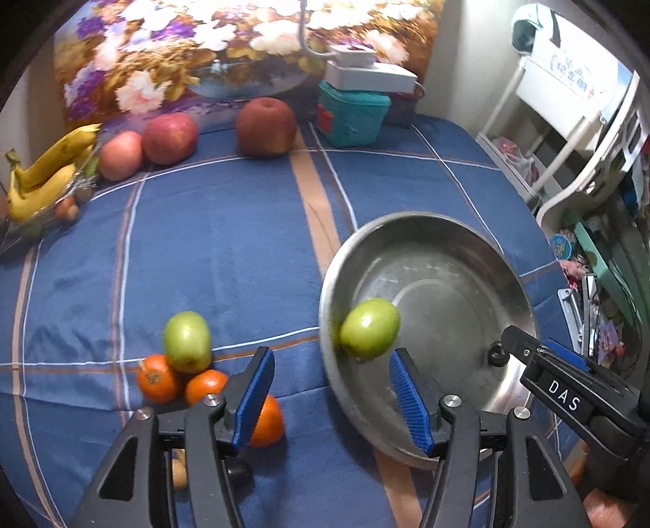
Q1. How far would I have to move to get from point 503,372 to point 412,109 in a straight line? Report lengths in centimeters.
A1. The direct distance between point 503,372 and point 412,109 works out to 42.0 centimeters.

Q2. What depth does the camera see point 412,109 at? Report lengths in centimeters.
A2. Relative to the camera, point 412,109 sits at a depth of 33.6 centimeters.

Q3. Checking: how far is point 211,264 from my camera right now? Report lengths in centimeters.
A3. Point 211,264 sits 20.1 centimeters from the camera.

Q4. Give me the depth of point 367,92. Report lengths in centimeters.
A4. Point 367,92 lies at roughly 23.8 centimeters from the camera.

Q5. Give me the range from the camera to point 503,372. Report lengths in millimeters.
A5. The range from the camera to point 503,372 is 201 millimeters.

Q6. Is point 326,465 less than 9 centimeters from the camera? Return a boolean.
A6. False

